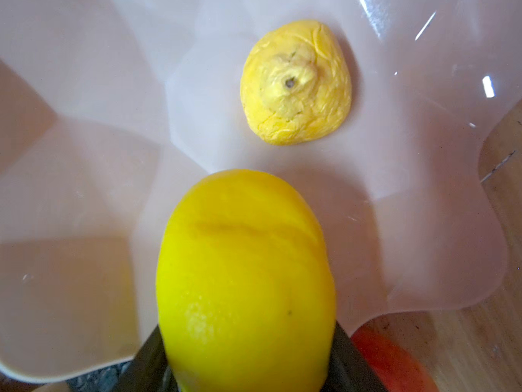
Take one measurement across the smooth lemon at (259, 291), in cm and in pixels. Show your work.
Real span ≈ 5.7 cm
Edges: (156, 291), (335, 291)
Apparent span = 335 - 156 = 179 px
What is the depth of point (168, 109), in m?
0.151
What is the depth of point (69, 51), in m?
0.127
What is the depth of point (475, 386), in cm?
17.6
